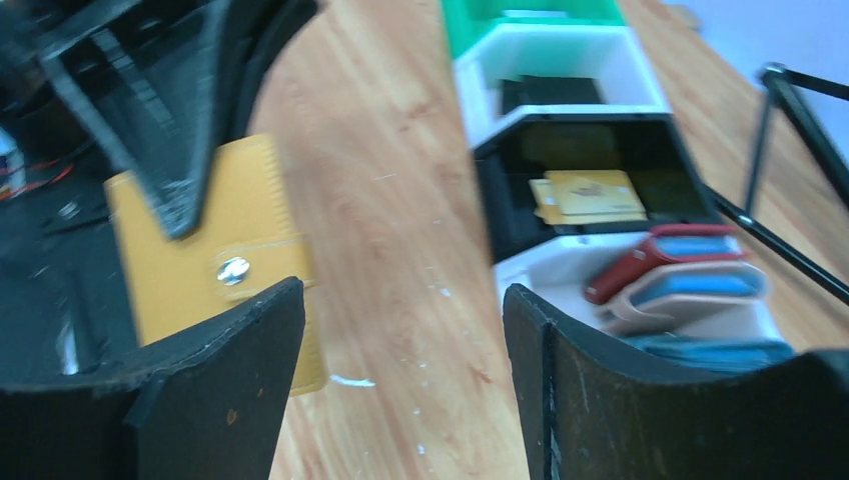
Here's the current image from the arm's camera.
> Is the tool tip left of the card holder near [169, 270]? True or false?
False
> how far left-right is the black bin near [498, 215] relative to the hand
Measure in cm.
Right: 7.2 cm
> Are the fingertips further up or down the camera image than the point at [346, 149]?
Down
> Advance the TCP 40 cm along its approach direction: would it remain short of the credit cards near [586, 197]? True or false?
False
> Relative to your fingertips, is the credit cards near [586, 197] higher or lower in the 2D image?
Higher
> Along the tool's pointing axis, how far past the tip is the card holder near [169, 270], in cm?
1.6 cm
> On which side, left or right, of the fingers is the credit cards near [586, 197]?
Right
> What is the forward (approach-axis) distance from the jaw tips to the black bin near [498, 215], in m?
0.171 m
